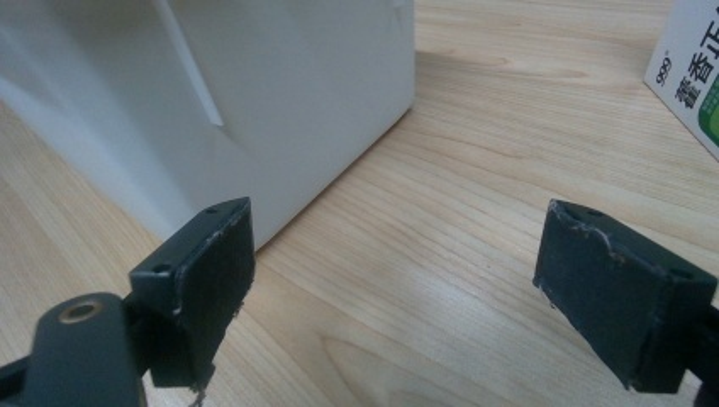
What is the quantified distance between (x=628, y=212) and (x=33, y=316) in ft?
0.849

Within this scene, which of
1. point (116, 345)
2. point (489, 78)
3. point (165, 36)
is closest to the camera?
point (116, 345)

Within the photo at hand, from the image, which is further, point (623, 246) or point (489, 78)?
point (489, 78)

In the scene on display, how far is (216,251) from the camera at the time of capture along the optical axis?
76 millimetres

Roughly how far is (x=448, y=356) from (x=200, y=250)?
0.298ft

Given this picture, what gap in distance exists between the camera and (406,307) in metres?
0.137

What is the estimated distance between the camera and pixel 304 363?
0.421 ft

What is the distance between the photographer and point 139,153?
0.106 meters

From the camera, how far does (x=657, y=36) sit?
0.250 metres

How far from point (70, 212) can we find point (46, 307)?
64 mm

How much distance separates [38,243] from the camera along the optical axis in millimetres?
192

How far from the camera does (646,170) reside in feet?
0.550

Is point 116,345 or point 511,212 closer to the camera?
point 116,345

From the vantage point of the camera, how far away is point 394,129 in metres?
0.216

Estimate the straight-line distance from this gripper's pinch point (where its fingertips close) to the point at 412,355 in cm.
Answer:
4.6

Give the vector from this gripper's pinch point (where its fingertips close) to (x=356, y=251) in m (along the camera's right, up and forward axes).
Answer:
(-0.009, -0.012, 0.047)

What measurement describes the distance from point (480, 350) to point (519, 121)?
0.136 m

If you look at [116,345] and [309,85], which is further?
[309,85]

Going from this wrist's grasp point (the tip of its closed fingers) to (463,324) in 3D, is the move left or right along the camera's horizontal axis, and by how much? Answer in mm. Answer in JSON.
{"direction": "right", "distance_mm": 28}

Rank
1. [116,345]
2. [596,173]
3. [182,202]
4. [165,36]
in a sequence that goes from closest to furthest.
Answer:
1. [116,345]
2. [165,36]
3. [182,202]
4. [596,173]

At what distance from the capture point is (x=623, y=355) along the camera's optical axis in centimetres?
6.9

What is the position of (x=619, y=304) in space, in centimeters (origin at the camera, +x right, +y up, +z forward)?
(5.0, -1.9, 6.9)

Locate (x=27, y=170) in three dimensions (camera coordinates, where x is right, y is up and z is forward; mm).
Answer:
(-222, 23, 246)

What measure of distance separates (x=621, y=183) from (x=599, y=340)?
0.388ft

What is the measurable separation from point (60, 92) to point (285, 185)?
0.082 meters

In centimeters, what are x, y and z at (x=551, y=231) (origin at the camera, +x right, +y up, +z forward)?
(4.7, -0.7, 8.9)

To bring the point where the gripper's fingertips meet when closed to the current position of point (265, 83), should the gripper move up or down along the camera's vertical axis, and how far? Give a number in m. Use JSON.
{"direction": "up", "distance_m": 0.050}
